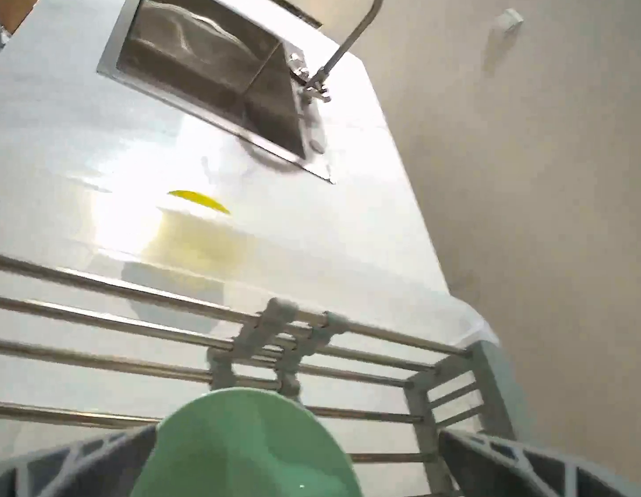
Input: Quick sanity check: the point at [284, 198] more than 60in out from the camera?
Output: No.
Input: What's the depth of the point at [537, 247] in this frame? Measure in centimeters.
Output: About 103.4cm.
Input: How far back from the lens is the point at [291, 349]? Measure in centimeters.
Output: About 26.6cm.
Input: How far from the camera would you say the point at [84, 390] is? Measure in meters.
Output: About 0.343m.
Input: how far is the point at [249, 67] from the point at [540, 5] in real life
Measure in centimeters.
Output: About 90.0cm.
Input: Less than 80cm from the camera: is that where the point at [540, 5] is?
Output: No.
